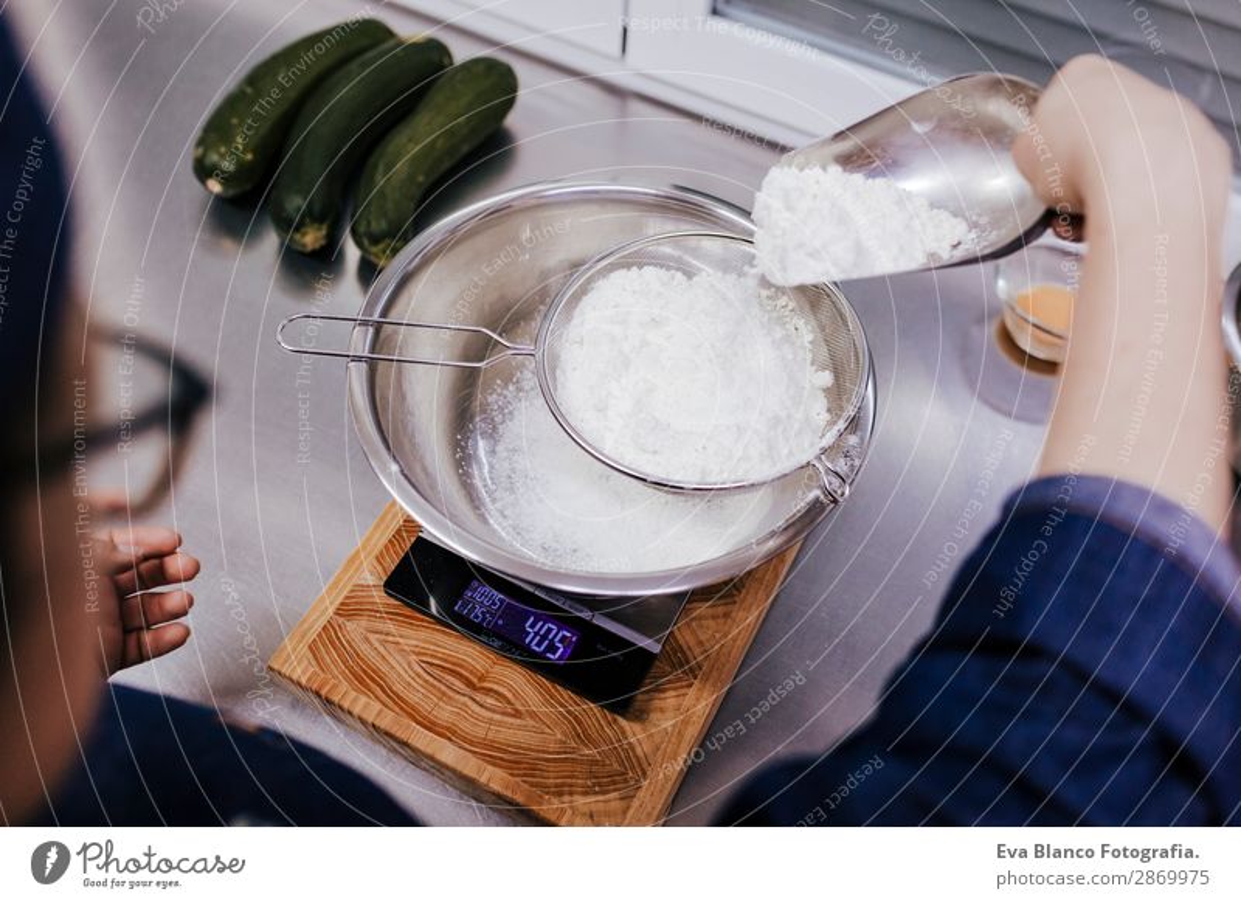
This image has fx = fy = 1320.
Q: How do the metal sieve @ (686, 259) and the green zucchini @ (346, 134) compare in size? Which is bigger?
A: the metal sieve
Q: Find the true width of the stainless steel bowl @ (511, 300).
A: approx. 11.6 inches
Q: Compute the depth of the wooden object on counter @ (517, 703) in camera coordinates.
A: approx. 29.9 inches
